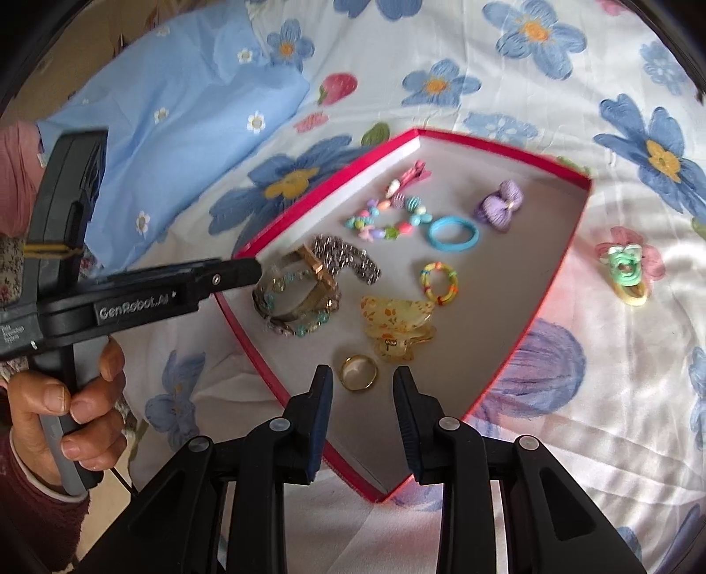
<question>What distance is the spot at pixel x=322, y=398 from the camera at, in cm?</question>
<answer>9.5 cm</answer>
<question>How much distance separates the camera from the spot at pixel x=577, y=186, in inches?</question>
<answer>6.7 in</answer>
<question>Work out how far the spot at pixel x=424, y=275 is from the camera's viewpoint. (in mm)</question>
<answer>178 mm</answer>
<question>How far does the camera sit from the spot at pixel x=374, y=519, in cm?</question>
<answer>10.5 cm</answer>
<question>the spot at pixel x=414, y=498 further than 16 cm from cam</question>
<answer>no</answer>
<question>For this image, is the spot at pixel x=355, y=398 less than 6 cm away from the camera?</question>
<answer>no</answer>
